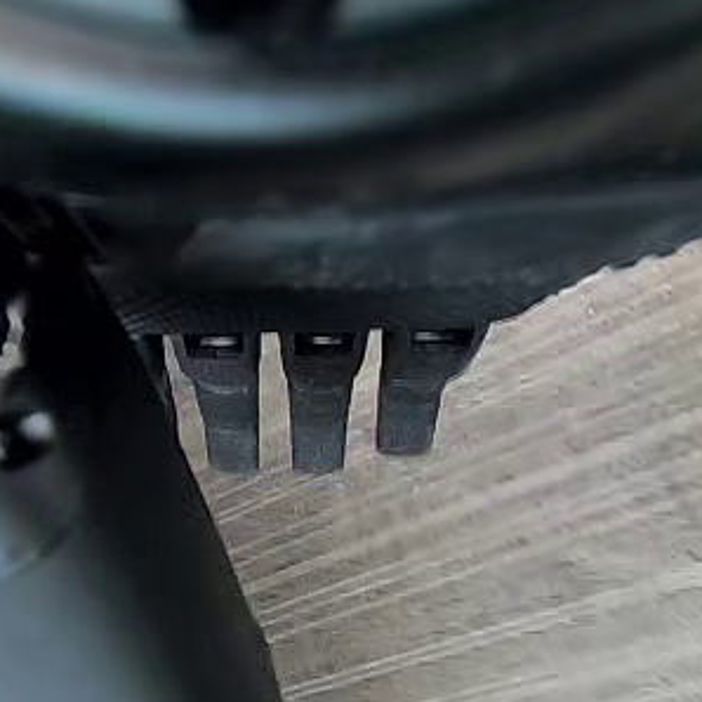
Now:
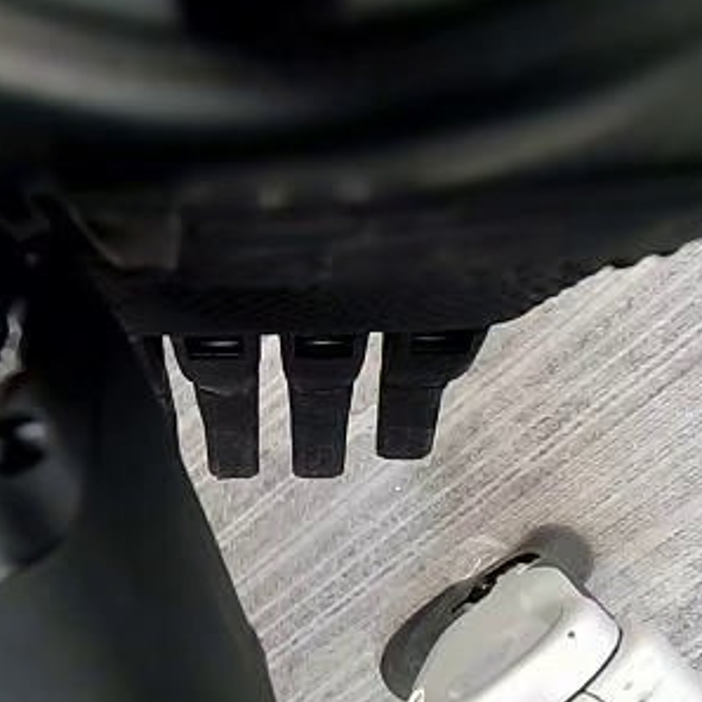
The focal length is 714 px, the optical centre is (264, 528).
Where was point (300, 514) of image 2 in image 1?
[586, 648]
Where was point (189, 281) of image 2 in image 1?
on the gripper
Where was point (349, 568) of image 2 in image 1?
out of view
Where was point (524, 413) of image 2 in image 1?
out of view
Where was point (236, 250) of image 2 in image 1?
on the gripper
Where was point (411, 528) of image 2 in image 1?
out of view
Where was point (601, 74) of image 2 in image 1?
on the gripper
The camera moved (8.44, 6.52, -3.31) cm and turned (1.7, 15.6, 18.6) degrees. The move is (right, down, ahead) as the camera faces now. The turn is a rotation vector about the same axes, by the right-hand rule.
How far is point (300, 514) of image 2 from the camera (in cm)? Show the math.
Match in image 1: (586, 648)
Lens distortion: small
With the camera's turn undone = (586, 648) rotated by (-1.7, -15.6, -18.6) degrees = (399, 588)
Disparity in x = 399 - 300 = 99 px
Pixels from centre = 399 - 264 = 135 px
Depth = (focal length * move right - pixels from centre * move ahead) / disparity = (714 * 8.44 - 135 * (-3.31)) / 99 = (6026.16 - (-446.85)) / 99 = 6473.01 / 99 = 65.4 cm
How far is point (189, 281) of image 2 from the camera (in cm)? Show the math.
Match in image 1: it moves with the camera, so can't triangulate
Depth ≈ 7.8 cm
